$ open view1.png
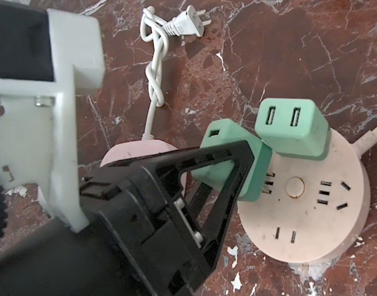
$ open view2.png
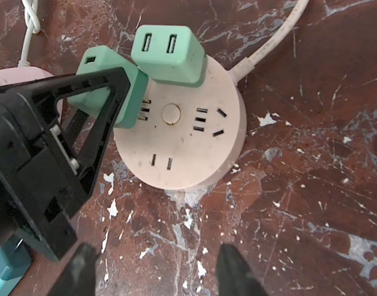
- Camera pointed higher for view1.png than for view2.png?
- Yes
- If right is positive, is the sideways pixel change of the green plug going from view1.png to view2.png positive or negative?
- Negative
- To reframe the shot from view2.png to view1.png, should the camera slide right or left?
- Left
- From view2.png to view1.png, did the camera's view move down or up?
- Up
